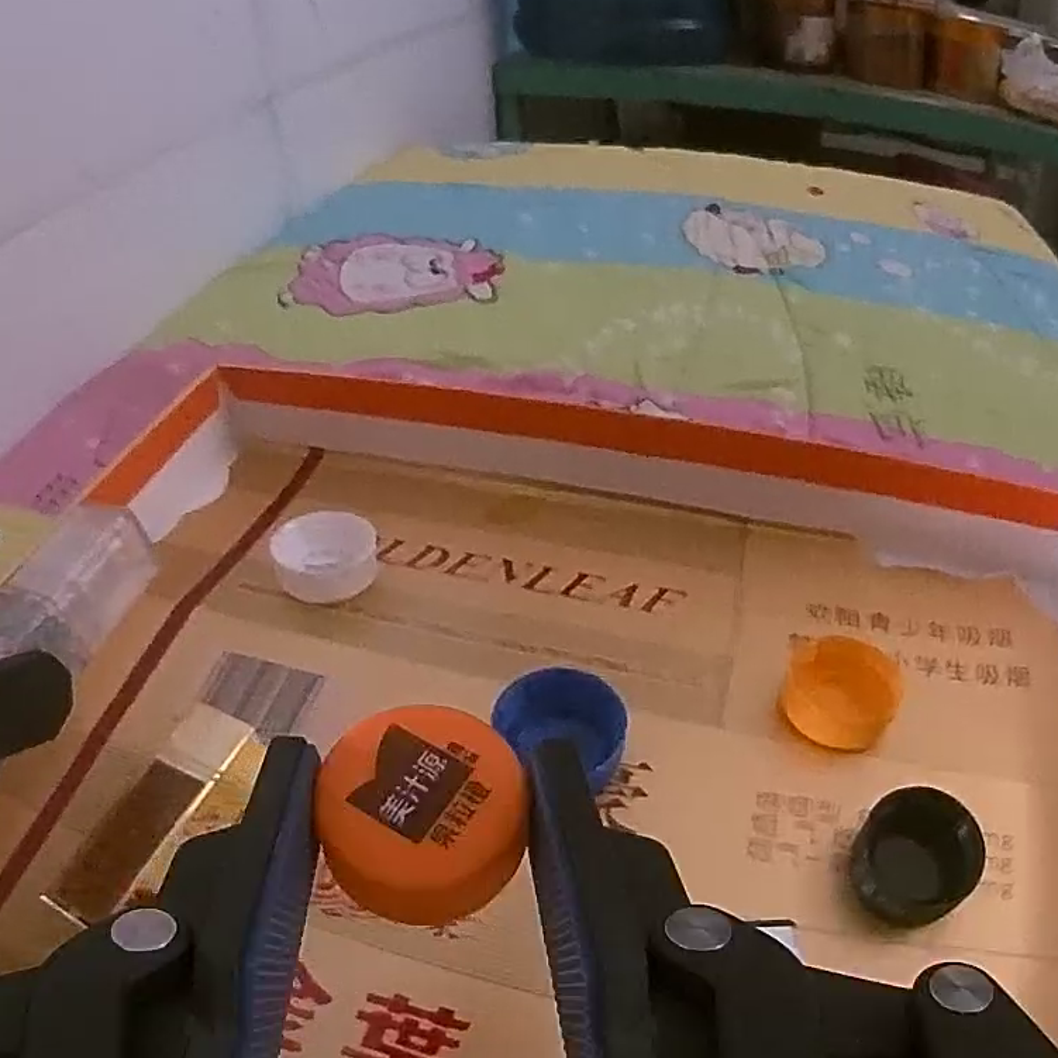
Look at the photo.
If the blue cap at (561, 713) and the white cap at (321, 552) swapped places, which way would the blue cap at (561, 713) have to move across the image, left or right?
left
To keep a tool well away from the blue cap at (561, 713), on which side of the white cap at (321, 552) should it wait, left or right in the image?
left
